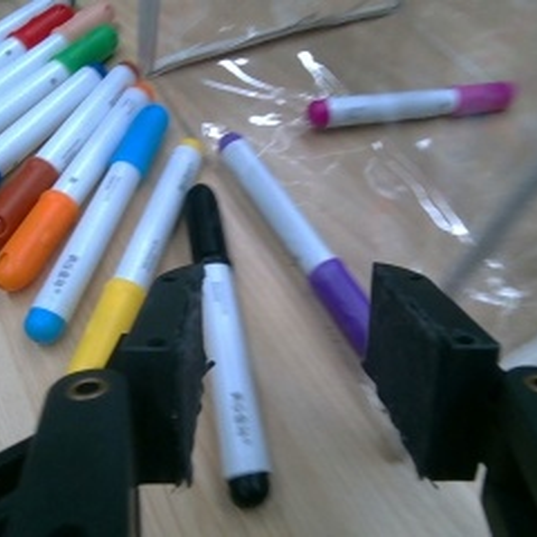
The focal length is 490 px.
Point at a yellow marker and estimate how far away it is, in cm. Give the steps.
Position in the image: (126, 289)
Edges: (125, 251), (157, 267)
Apparent span = √((157 − 125)² + (267 − 251)²) = 36 px
Actual span ≈ 1.4 cm
Distance = focal length × actual span ÷ apparent span = 490 × 1.4 ÷ 36 = 19.1 cm
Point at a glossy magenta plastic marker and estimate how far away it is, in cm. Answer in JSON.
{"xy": [475, 99], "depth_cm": 28.5}
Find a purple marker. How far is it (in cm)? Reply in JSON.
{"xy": [338, 294], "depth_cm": 19.3}
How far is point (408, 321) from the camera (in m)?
0.085
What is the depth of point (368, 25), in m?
0.334
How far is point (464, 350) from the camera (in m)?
0.073
